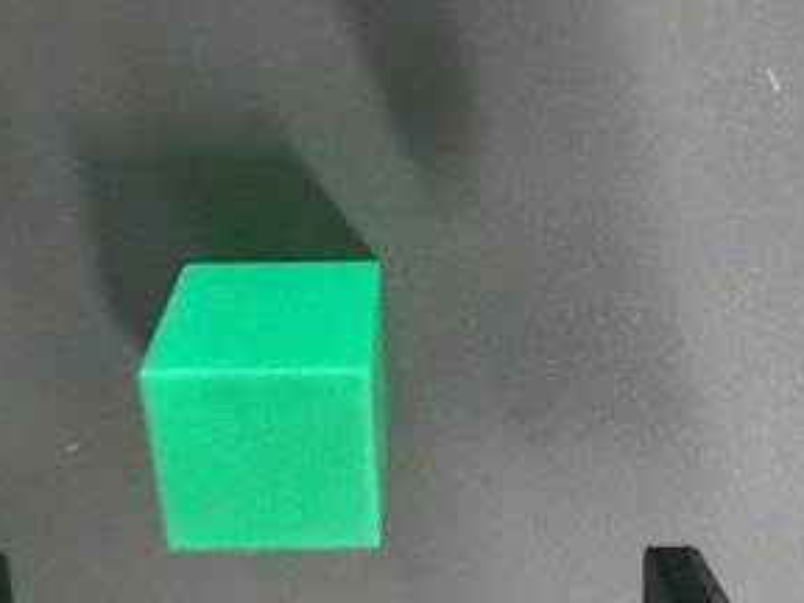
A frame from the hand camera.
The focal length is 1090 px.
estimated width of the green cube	3.7 cm
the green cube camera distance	16.6 cm
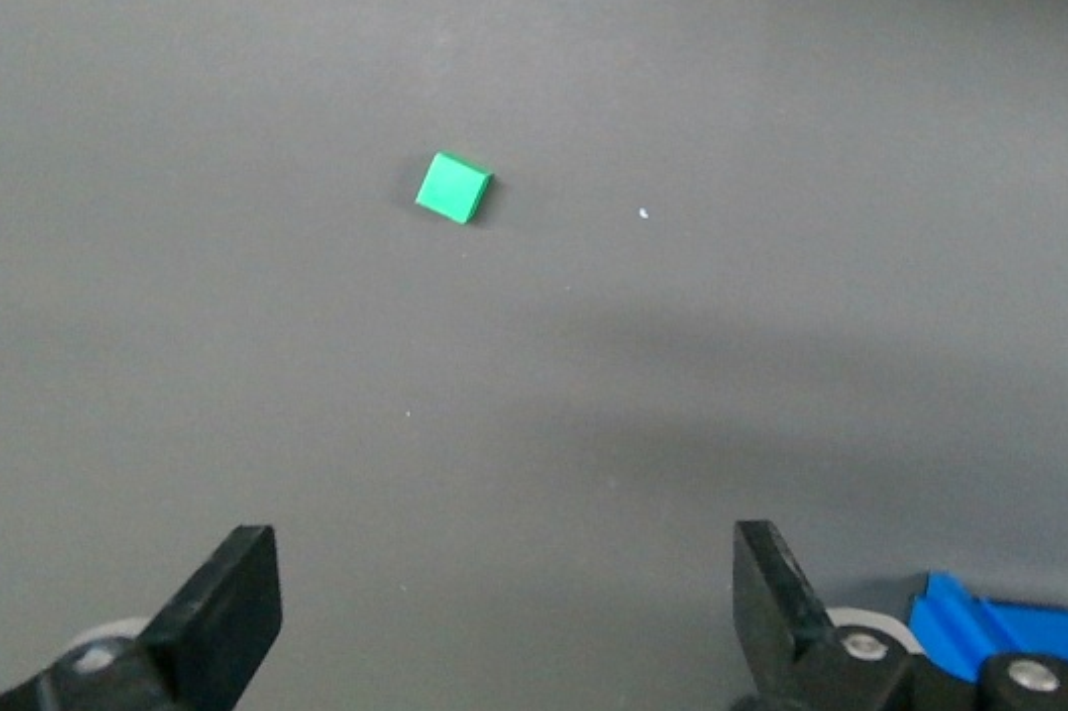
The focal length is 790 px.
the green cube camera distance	51.6 cm
